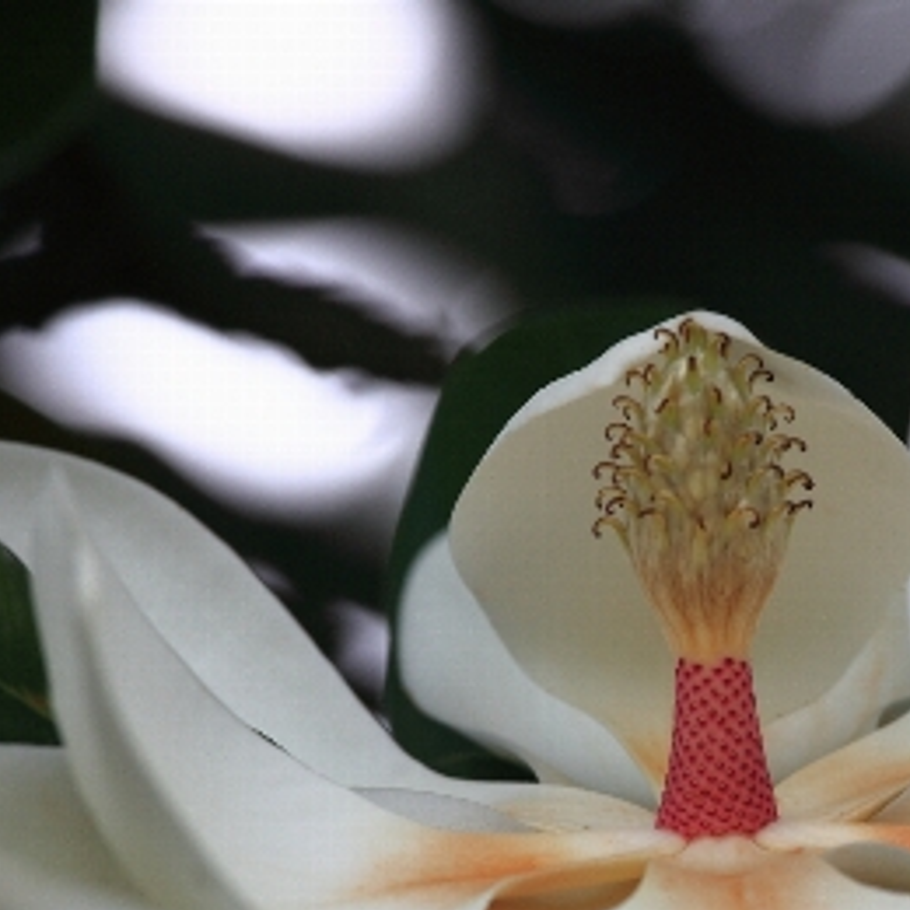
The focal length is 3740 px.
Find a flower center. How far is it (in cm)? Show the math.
Location: (705, 554)
Opposite edges: (691, 320), (722, 834)
Apparent size = sqrt((722 - 691)**2 + (834 - 320)**2) = 515 px
Physical size ~ 6.3 cm
Depth = focal length * physical size / apparent size = 3740 * 6.3 / 515 = 45.8 cm
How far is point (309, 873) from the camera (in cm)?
39.6
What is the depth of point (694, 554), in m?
0.455
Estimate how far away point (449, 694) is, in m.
0.512
